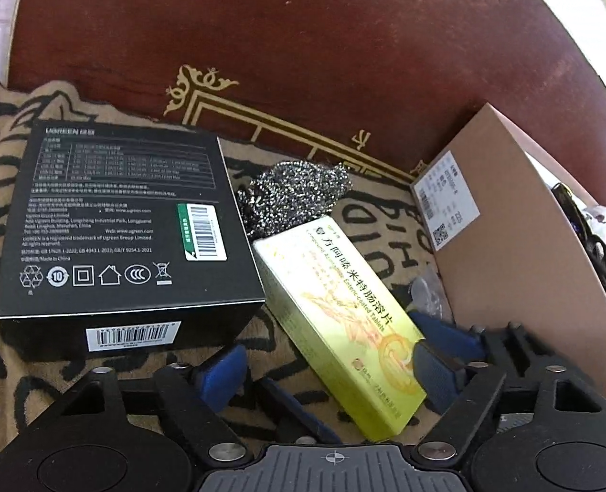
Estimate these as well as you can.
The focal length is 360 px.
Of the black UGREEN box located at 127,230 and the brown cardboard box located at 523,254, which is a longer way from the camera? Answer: The brown cardboard box, I'd say.
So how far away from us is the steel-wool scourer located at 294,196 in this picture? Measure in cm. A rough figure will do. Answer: Roughly 20 cm from the viewpoint.
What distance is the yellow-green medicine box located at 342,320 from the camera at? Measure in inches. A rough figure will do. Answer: The yellow-green medicine box located at 342,320 sits about 7 in away.
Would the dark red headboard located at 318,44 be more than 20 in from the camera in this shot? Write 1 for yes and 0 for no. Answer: 0
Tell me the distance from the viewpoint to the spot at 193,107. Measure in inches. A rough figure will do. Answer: The spot at 193,107 sits about 10 in away.
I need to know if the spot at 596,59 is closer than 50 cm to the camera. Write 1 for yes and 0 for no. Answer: 1
